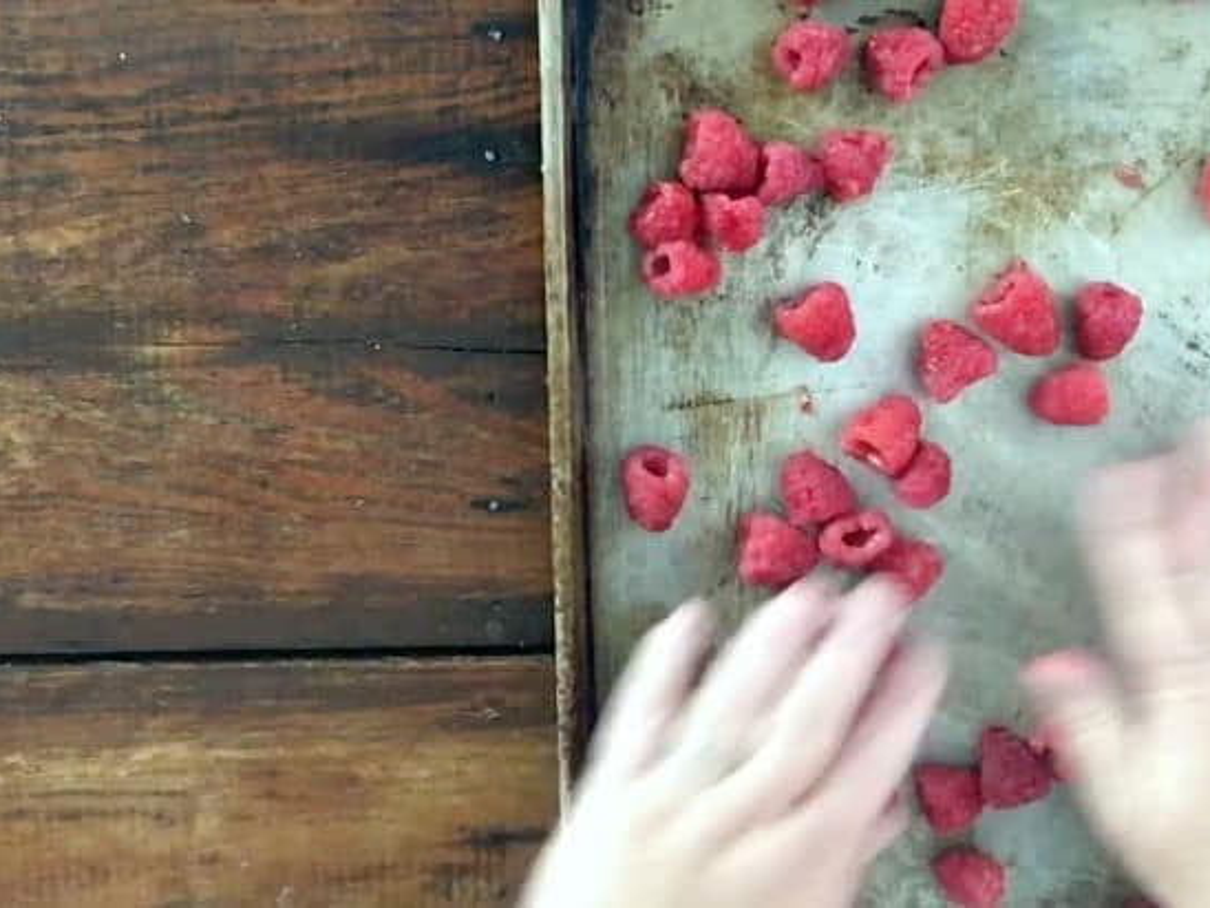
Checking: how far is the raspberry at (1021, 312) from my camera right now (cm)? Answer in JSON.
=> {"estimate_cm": 73.5}
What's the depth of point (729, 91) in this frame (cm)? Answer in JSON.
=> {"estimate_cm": 74.3}
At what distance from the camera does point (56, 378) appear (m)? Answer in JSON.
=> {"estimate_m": 0.758}
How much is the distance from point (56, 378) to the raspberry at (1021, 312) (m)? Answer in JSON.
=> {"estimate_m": 0.247}
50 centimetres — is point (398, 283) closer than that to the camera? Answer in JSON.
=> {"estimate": false}
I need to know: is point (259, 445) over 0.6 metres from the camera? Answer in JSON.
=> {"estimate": true}
